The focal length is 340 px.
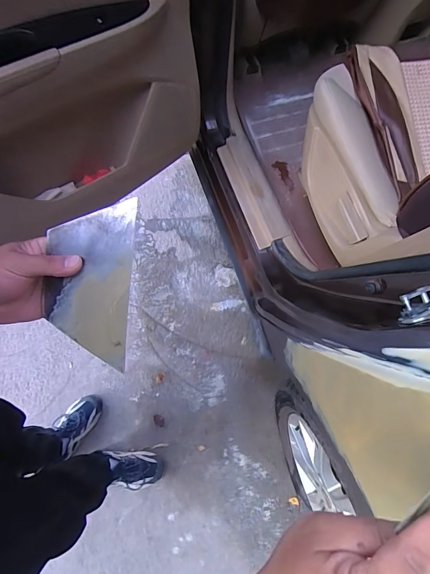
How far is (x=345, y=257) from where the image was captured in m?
0.843

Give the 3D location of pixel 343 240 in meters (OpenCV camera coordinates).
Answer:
(0.321, -0.115, 0.858)

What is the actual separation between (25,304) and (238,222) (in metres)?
0.838

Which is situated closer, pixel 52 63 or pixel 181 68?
pixel 52 63

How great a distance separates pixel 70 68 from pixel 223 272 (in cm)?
90.7

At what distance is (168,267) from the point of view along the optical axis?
1.456 meters

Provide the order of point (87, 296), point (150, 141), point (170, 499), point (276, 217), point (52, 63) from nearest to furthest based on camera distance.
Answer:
point (87, 296) → point (52, 63) → point (150, 141) → point (276, 217) → point (170, 499)

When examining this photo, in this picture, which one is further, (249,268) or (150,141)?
(249,268)

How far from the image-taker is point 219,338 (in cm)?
131.8

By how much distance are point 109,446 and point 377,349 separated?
1.046 meters

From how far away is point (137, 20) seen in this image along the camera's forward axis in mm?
654

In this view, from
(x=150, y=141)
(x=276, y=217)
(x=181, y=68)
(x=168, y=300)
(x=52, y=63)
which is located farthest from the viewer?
(x=168, y=300)

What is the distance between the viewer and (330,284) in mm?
751

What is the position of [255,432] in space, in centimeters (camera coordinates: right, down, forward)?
(14.1, 51.0, 120.3)

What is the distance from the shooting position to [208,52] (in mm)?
1046

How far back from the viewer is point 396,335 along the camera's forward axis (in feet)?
1.422

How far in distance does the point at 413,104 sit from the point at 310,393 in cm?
73.2

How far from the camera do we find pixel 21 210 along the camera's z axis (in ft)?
2.558

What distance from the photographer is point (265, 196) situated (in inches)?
42.68

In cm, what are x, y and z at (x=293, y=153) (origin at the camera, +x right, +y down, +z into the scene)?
(27.1, -46.0, 118.4)

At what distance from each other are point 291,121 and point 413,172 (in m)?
0.577

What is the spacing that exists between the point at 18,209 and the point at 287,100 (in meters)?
1.045
